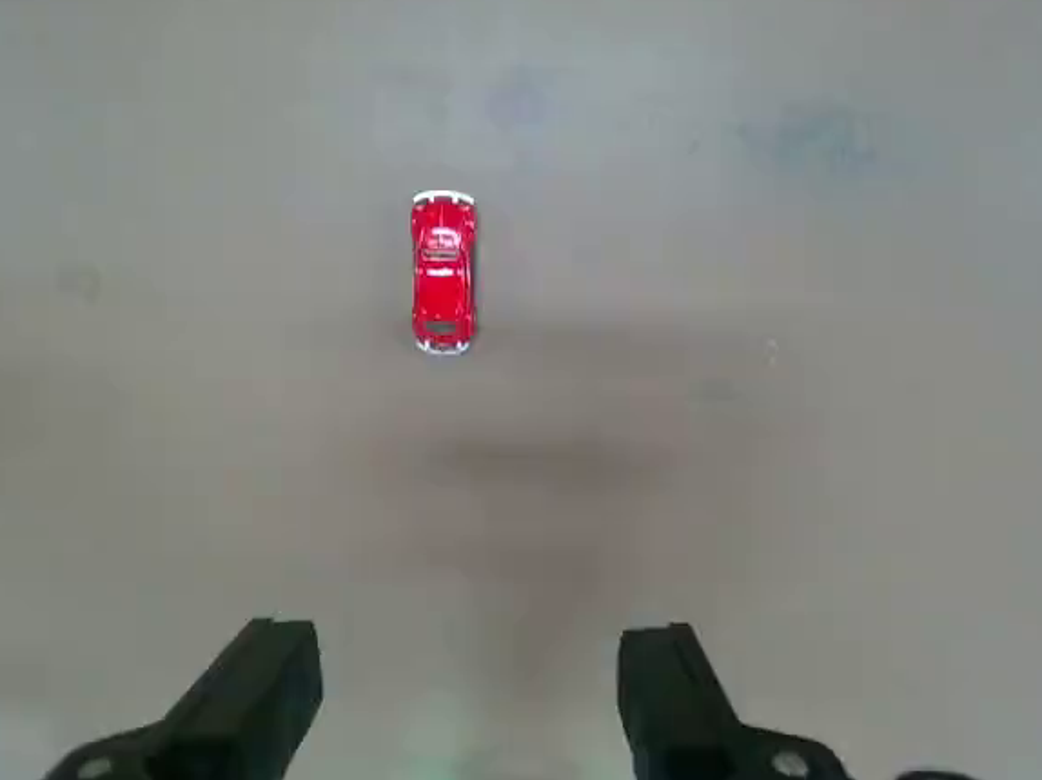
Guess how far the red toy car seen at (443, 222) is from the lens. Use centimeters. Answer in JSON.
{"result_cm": 49.2}
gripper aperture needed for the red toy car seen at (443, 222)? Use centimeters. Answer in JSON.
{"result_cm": 4.1}
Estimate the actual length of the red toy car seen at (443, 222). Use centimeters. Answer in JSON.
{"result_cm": 11.7}
